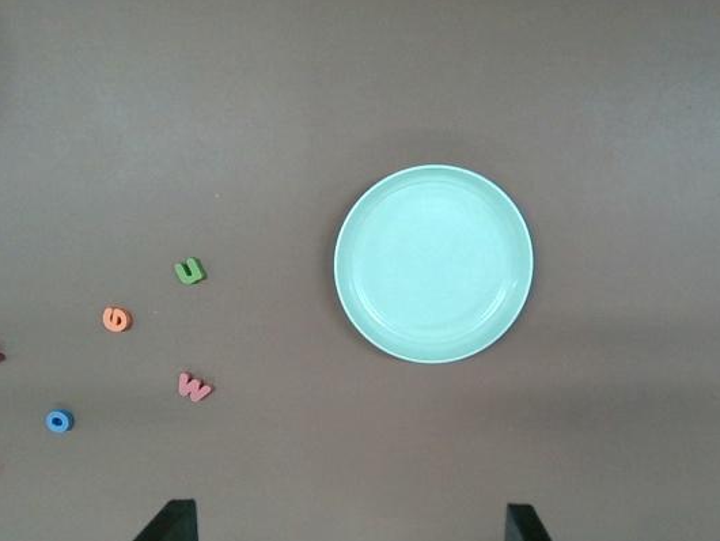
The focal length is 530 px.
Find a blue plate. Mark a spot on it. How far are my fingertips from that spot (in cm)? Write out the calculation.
Where the fingertips would meet: at (355, 515), depth ≈ 16.4 cm
Blue plate: at (434, 246), depth ≈ 54.1 cm
Forward = object depth - fingertip depth = 54.1 - 16.4 = 37.7 cm
Right of the fingertips ≈ 5.5 cm
Down from the fingertips ≈ -13.9 cm
Straight-line distance = √(forward² + right² + down²) = √(37.7² + 5.5² + (-13.9)²) = 40.6 cm
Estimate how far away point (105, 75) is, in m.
0.508
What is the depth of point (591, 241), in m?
0.543
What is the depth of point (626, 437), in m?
0.588
